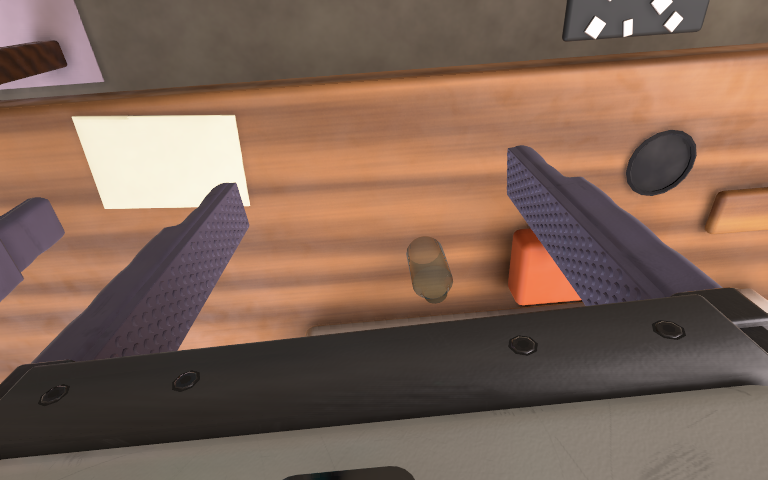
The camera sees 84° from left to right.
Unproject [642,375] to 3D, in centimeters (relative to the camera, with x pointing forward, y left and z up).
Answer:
(6.3, -3.9, -2.0)

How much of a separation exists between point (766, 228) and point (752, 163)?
80 mm

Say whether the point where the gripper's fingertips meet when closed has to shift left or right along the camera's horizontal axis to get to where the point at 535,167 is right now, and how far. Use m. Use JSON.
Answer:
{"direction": "right", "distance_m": 0.066}

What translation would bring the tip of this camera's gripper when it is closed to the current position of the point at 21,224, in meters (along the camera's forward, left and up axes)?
(0.006, 0.176, -0.017)

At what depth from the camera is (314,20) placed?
1026 mm

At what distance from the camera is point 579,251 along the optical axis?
0.422 feet

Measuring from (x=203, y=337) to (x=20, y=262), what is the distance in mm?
318

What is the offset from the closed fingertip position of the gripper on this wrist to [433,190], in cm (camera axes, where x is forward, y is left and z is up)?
(22.2, -5.5, 2.5)

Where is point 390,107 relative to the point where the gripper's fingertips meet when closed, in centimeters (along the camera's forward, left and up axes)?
(17.8, -1.1, 9.5)

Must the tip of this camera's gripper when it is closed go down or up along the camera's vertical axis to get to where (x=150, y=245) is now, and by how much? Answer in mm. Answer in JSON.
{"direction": "down", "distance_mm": 27}

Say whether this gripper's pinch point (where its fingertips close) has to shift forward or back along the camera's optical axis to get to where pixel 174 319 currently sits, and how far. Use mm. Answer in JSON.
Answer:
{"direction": "back", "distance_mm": 70}

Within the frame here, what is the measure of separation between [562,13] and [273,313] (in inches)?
40.39

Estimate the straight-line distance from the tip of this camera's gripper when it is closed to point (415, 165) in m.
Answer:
0.216

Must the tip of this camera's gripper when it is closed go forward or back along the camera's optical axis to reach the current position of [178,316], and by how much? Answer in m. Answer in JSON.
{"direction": "back", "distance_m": 0.069}

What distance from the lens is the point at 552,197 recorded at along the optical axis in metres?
0.148

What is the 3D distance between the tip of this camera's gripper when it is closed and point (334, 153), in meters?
0.209

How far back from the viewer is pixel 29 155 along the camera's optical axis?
0.386m

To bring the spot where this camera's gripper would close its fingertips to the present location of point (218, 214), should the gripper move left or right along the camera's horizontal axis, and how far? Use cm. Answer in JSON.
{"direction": "left", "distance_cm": 6.5}

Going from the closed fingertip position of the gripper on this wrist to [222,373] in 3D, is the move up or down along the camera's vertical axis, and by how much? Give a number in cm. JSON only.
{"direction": "down", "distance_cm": 4.9}

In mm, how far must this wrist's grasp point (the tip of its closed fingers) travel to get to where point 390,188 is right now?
220
